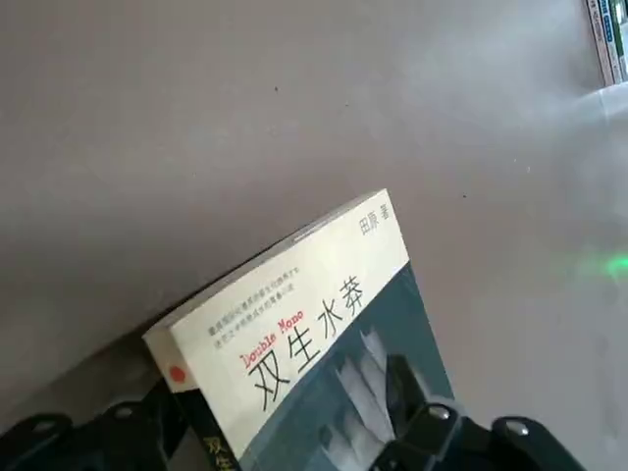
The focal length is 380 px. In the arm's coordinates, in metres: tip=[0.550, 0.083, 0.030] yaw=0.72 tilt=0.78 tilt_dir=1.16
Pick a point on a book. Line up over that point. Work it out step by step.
Book: pixel (276, 358)
Spot straight below the gripper: (295, 364)
Error right in the picture: about -0.012 m
Error up in the picture: about 0.003 m
Picture right, in the arm's axes = (cos(yaw), sin(yaw)) = (cos(0.72), sin(0.72)) = (0.752, 0.659)
Picture up, in the arm's axes = (-sin(yaw), cos(yaw)) = (-0.659, 0.752)
Move = error right * picture right + error up * picture up = -0.012 * (0.752, 0.659) + 0.003 * (-0.659, 0.752) = (-0.011, -0.006) m
Target = tip + move = (0.550, 0.083) + (-0.011, -0.006) = (0.539, 0.077) m
Distance to move = sqrt((-0.011)^2 + (-0.006)^2) = 0.013 m
Lined up to begin with (within 0.02 m)? 0.013 < 0.02, so yes
